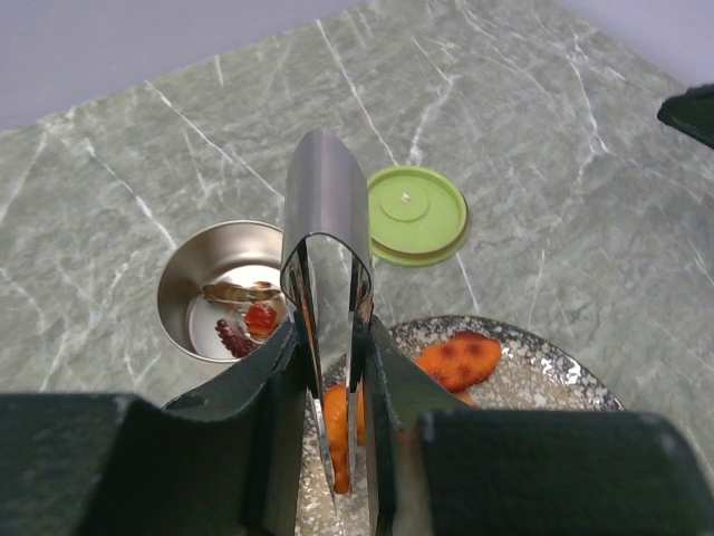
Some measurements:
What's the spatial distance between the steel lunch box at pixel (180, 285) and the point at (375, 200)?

19.6 centimetres

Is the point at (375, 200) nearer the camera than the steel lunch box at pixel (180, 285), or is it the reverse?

the steel lunch box at pixel (180, 285)

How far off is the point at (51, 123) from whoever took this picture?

48.1 centimetres

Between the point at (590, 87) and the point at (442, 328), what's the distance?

40.2 centimetres

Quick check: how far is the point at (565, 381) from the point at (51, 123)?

57.9 centimetres

